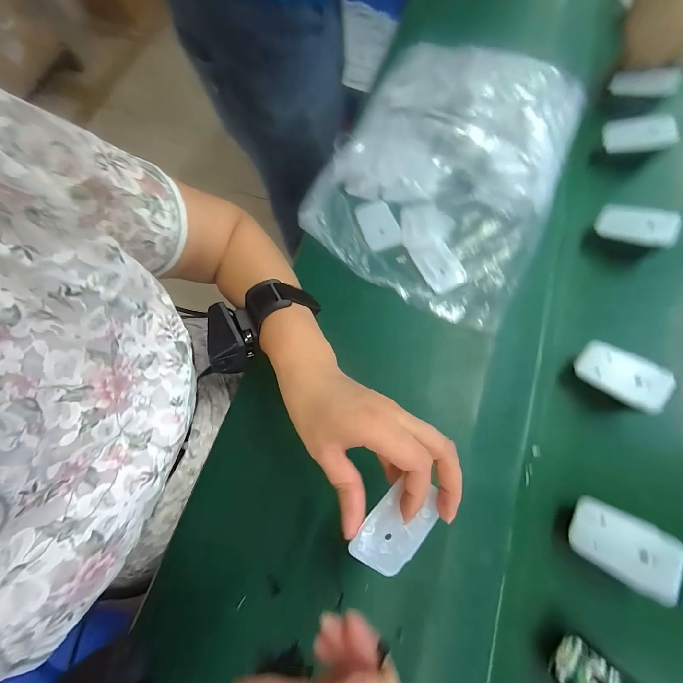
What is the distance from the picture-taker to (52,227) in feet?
0.479

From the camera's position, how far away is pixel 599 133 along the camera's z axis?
1.247 feet

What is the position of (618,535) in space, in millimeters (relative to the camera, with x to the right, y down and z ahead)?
(226, 157, 245)

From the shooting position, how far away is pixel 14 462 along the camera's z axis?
0.144m

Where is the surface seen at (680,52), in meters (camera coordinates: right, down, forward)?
(0.413, -0.351, 0.366)

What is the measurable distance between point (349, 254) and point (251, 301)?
14.6 cm

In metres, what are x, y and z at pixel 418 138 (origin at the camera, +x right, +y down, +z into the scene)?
(0.096, -0.252, 0.375)

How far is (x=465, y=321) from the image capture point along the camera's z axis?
1.085ft

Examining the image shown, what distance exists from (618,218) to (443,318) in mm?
220

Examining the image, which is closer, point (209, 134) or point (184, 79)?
point (184, 79)

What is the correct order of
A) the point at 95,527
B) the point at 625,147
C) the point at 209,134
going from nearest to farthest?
the point at 95,527
the point at 625,147
the point at 209,134

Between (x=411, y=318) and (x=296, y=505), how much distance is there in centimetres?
24.7

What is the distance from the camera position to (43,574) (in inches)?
6.62

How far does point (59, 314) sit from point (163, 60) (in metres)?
1.893

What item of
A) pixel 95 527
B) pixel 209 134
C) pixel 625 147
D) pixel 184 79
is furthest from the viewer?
pixel 209 134

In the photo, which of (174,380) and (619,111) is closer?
(174,380)

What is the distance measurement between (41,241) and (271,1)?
0.402 meters

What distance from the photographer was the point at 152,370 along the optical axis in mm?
211

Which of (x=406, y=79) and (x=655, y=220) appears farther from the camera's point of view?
(x=406, y=79)

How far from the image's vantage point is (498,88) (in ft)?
1.103

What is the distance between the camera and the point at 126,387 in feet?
0.645

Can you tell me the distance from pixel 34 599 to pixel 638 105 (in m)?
0.734

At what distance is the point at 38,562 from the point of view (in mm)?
169
